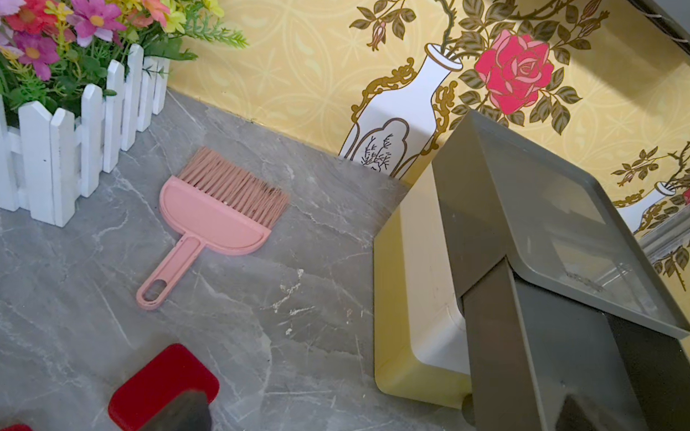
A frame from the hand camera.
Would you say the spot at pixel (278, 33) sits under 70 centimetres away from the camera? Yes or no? yes
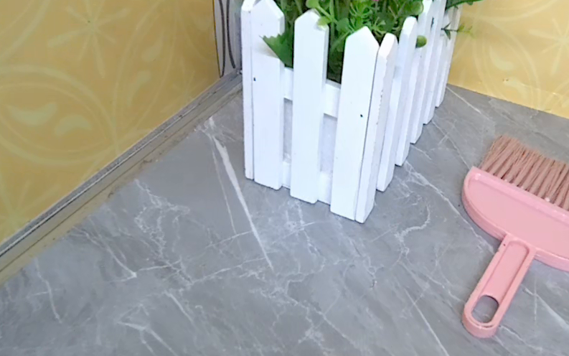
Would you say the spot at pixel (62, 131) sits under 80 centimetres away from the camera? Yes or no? yes
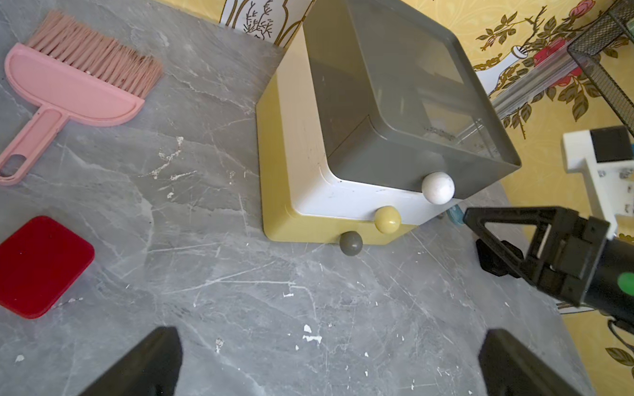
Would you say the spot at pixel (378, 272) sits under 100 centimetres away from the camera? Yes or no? yes
